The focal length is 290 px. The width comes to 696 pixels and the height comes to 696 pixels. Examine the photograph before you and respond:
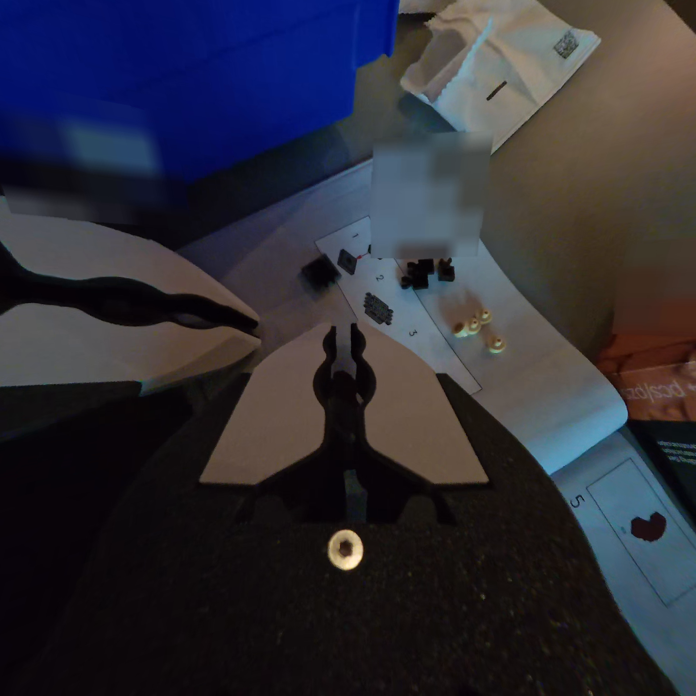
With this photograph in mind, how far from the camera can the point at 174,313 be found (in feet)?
0.42

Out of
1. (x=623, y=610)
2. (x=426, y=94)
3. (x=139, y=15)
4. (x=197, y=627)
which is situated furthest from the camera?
(x=426, y=94)

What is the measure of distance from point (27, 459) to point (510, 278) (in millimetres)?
252

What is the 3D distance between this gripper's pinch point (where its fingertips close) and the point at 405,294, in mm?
39

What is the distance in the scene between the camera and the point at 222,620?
42mm

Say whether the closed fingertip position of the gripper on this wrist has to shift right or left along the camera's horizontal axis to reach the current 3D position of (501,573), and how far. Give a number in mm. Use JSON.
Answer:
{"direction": "right", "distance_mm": 26}

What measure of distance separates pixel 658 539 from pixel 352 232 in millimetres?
205

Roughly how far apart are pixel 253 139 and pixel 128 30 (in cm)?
6.2

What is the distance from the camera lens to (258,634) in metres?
0.04

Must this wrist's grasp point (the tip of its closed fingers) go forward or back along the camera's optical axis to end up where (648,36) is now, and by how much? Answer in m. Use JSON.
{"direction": "forward", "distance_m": 0.049}

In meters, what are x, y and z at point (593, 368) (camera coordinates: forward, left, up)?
(0.134, -0.113, -0.009)

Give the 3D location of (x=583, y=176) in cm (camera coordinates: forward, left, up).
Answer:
(17.1, -13.8, 10.1)

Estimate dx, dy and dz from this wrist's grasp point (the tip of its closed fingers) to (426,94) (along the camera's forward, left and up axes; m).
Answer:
(0.020, -0.045, 0.132)

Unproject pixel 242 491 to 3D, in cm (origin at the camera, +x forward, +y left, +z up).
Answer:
(6.2, 2.3, -3.1)

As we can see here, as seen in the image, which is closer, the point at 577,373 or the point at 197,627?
the point at 197,627

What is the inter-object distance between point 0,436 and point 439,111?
239 mm

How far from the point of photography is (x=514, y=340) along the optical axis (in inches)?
5.77

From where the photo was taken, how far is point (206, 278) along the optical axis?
0.13 metres

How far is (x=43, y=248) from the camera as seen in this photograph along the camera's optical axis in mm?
95

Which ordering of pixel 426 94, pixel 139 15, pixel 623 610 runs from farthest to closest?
pixel 426 94 > pixel 623 610 > pixel 139 15

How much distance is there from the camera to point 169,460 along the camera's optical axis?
6.8cm

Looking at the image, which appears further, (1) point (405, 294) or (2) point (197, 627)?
(1) point (405, 294)

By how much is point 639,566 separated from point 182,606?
0.599 feet

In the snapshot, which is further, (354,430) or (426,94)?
(426,94)

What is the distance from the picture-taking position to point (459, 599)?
0.04 metres

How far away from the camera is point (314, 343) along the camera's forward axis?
109 mm

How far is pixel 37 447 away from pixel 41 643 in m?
0.08
